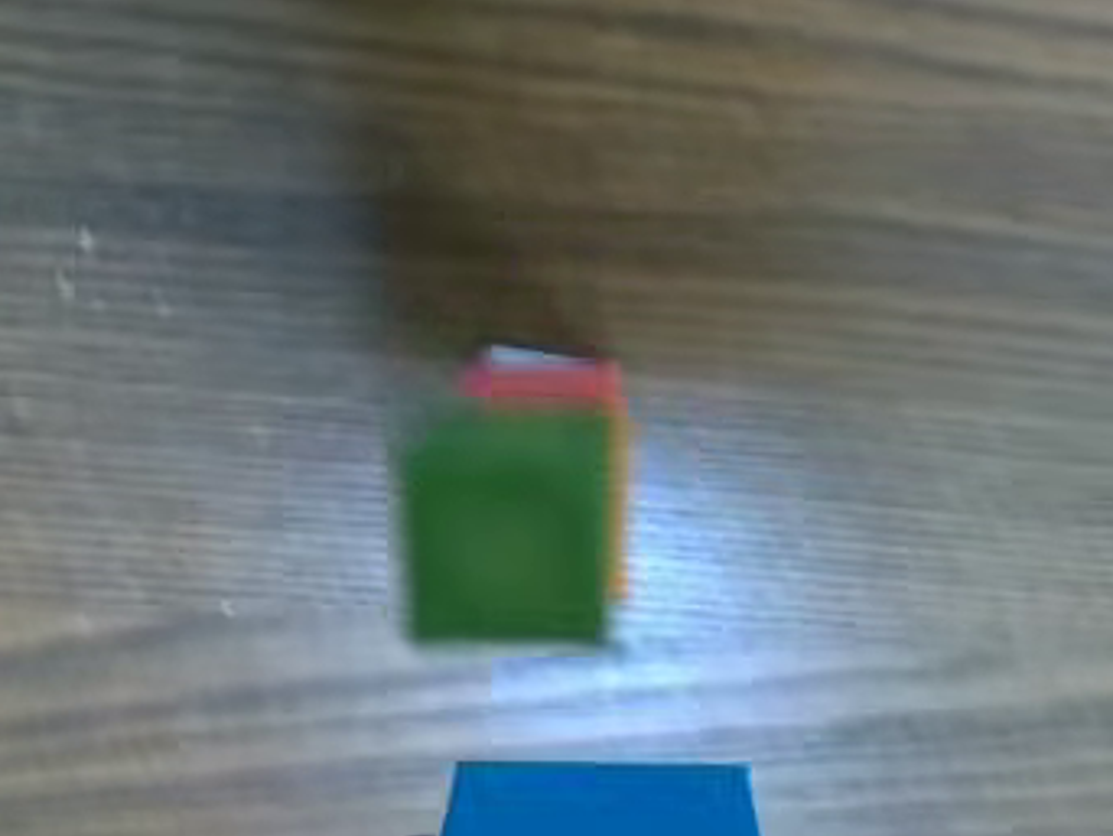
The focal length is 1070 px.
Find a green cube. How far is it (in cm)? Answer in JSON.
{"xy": [506, 470], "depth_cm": 11.5}
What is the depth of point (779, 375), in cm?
22.0
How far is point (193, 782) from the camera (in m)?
0.25
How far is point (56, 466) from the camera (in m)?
0.23
